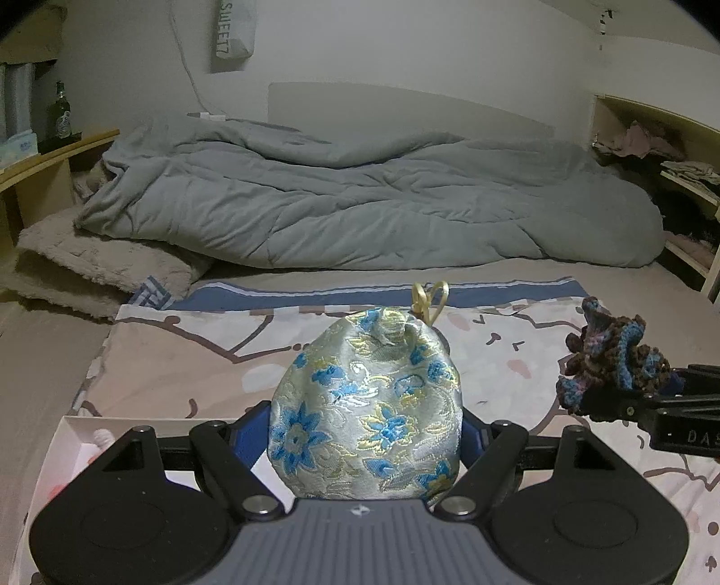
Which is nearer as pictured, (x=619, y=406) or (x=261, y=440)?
(x=261, y=440)

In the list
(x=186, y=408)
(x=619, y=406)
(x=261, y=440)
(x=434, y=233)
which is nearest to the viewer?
(x=261, y=440)

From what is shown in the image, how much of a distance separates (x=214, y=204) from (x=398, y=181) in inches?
19.76

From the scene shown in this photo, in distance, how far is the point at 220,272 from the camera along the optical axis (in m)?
0.665

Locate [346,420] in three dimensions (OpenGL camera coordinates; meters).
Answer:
(-0.005, -0.033, -0.117)

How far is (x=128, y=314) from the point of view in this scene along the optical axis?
43.4 centimetres

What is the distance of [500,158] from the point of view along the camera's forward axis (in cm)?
90.5

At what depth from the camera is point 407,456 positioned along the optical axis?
0.361ft

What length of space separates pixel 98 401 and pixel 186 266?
13.48 inches

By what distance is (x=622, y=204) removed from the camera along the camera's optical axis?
84.1 cm

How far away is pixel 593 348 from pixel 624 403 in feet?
0.135

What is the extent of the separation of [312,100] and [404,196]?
50.1cm

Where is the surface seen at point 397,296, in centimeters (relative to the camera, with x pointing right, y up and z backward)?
(6.5, 5.5, -58.2)

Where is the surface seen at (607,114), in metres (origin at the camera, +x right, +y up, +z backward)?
(1.127, 0.975, -0.973)

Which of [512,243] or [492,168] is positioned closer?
[512,243]

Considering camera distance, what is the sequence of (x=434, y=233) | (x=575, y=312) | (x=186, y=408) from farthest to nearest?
(x=434, y=233), (x=575, y=312), (x=186, y=408)

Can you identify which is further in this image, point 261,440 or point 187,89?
point 187,89

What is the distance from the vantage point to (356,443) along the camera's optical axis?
0.370 feet

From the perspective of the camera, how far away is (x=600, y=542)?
39 millimetres

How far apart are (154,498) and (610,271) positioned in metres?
1.085

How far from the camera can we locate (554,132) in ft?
3.499

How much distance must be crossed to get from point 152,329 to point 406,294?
427mm

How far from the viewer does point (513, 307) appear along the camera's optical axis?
577 mm
